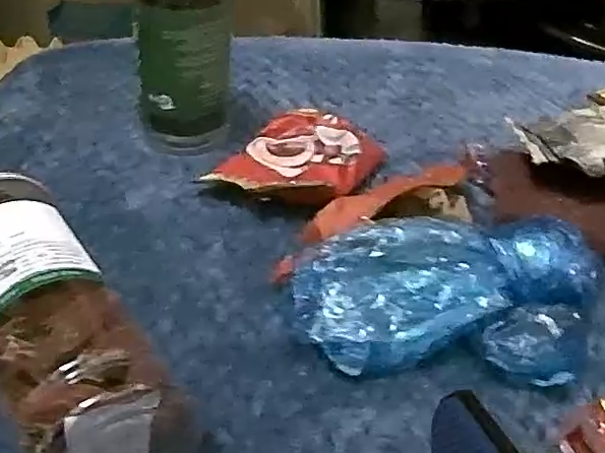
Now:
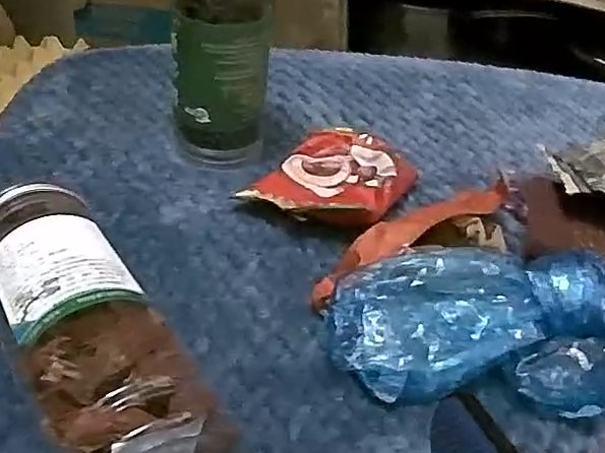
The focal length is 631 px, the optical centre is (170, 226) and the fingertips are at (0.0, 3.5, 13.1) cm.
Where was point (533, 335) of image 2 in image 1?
[499, 302]
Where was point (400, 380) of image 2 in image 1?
[363, 352]
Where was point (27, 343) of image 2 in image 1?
out of view
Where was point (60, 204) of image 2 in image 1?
[21, 191]
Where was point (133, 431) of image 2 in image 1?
[84, 403]
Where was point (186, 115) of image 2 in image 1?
[150, 103]
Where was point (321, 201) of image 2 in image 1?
[284, 180]
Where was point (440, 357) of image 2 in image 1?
[403, 327]
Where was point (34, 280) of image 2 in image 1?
out of view
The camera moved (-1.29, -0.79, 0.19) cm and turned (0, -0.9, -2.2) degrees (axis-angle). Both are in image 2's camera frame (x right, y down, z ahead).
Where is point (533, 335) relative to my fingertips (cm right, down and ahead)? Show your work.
In image 1: (499, 302)
Lens distortion: too large to triangulate
Depth by eye ≈ 20.8 cm
Right of the camera ≈ 13.8 cm
Down from the camera ≈ 4.1 cm
Offset = (right, down, depth) - fingertips = (13.8, 4.1, 20.8) - (0.0, 3.5, 13.1) = (13.8, 0.6, 7.7) cm
Is that point where the fingertips would close? no
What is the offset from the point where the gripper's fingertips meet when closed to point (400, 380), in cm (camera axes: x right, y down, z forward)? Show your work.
In image 1: (363, 352)
Lens distortion: too large to triangulate
Depth by eye ≈ 21.4 cm
Right of the camera ≈ 8.4 cm
Down from the camera ≈ 5.6 cm
Offset = (right, down, depth) - fingertips = (8.4, 5.6, 21.4) - (0.0, 3.5, 13.1) = (8.4, 2.1, 8.3) cm
Is that point where the fingertips would close? no
